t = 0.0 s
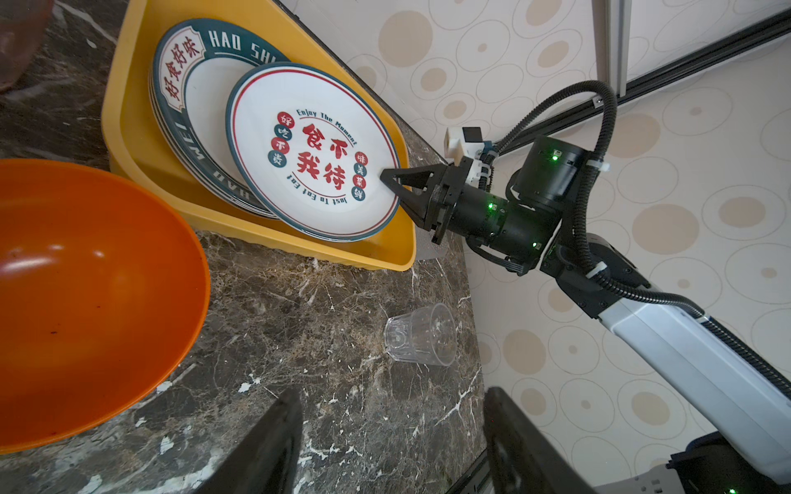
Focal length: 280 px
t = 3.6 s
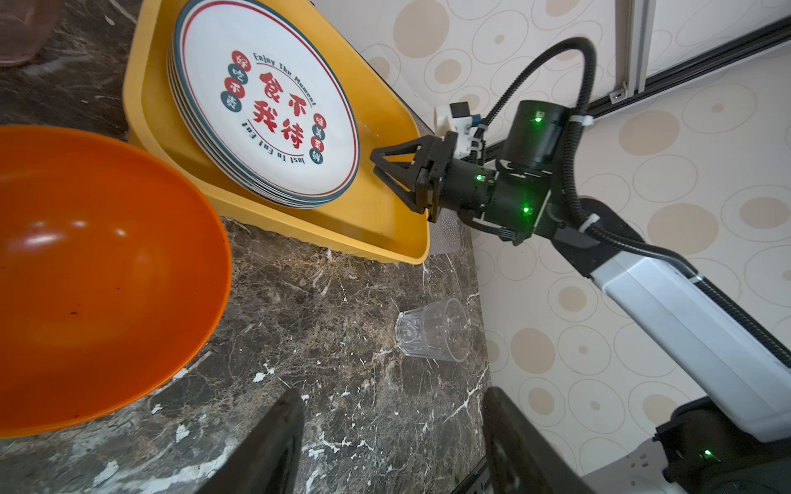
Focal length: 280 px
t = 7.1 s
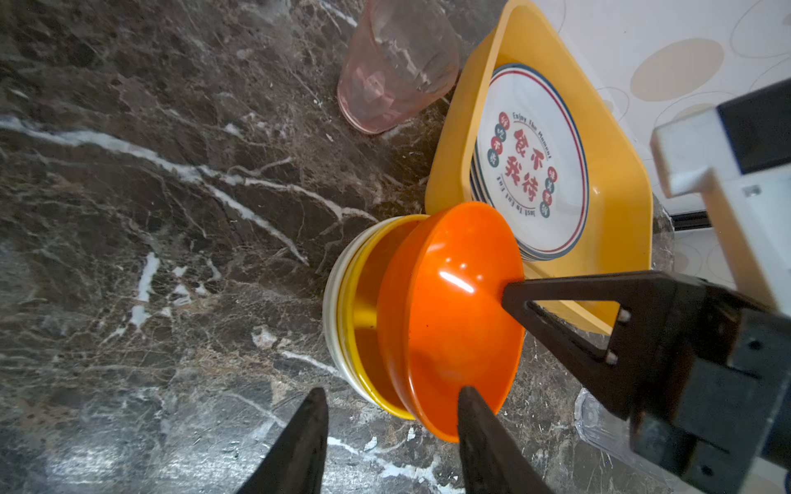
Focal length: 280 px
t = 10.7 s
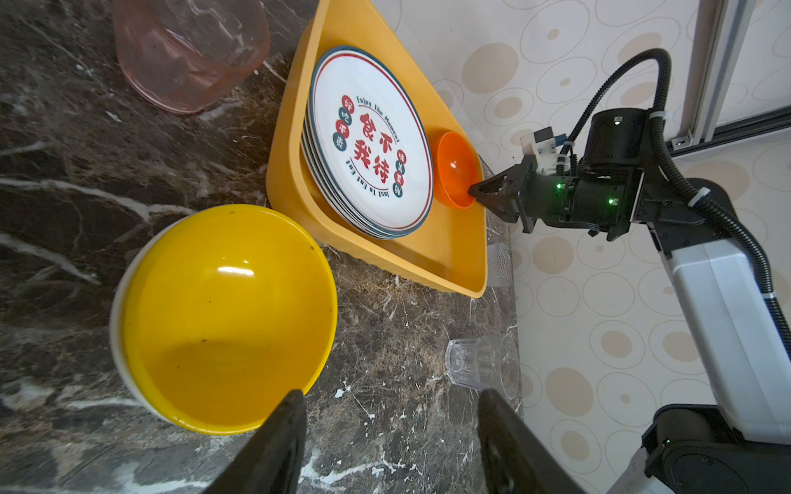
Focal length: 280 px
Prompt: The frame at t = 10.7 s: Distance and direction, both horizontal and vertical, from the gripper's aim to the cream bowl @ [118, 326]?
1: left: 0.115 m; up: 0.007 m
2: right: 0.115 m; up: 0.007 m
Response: 1

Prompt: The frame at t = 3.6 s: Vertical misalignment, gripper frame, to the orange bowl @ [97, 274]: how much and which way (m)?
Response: up: 0.006 m

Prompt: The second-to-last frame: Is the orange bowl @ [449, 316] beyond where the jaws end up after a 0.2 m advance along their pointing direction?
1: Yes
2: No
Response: 2

